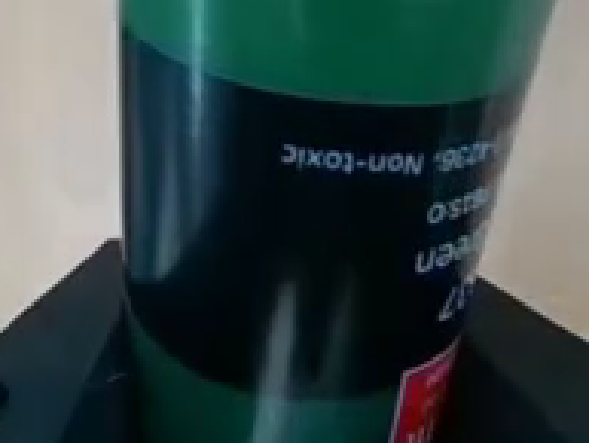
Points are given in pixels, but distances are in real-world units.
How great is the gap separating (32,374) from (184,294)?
0.50 inches

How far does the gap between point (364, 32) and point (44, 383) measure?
1.34 inches

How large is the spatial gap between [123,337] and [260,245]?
0.068 ft

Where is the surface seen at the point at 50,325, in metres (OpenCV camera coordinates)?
(-0.020, 0.009, 0.081)

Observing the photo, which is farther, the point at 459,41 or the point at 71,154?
the point at 71,154

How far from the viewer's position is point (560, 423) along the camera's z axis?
70 millimetres

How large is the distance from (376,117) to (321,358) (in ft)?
0.061

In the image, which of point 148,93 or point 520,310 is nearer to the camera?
point 148,93

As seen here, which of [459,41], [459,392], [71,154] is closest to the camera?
[459,41]

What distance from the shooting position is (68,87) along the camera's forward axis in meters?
0.165

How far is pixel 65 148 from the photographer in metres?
0.172

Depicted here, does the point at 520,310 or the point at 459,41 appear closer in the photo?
the point at 459,41

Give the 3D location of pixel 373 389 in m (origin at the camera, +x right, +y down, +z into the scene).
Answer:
(0.005, 0.012, 0.074)

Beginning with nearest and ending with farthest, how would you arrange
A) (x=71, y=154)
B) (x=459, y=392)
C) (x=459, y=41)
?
1. (x=459, y=41)
2. (x=459, y=392)
3. (x=71, y=154)

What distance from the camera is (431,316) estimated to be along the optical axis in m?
0.072

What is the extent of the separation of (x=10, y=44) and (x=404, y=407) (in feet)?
0.367

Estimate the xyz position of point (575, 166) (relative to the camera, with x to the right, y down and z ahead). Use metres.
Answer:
(0.040, -0.008, 0.150)

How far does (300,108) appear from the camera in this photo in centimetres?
6.2

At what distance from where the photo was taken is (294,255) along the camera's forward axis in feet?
0.220

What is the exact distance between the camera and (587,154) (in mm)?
148

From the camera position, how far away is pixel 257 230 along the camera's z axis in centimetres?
6.7

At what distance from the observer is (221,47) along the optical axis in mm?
62
